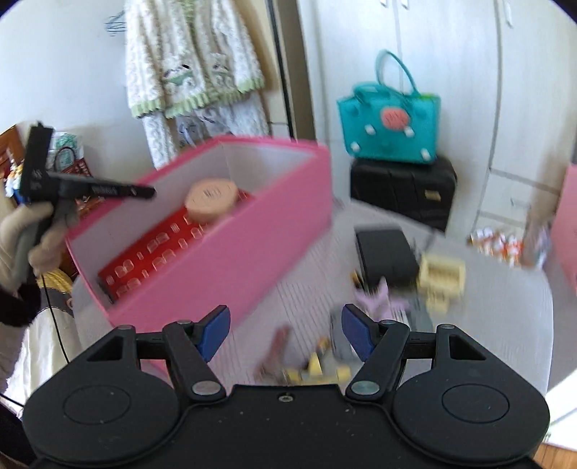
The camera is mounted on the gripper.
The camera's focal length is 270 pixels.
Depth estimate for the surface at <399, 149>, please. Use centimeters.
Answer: 74.4 centimeters
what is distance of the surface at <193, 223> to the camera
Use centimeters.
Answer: 37.2 centimeters
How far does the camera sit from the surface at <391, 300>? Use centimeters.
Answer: 24.3 centimeters
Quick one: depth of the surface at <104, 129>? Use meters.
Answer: 1.134 meters
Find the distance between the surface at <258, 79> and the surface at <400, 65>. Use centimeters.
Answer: 58.9 centimeters
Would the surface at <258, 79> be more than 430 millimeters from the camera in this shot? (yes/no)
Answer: Yes
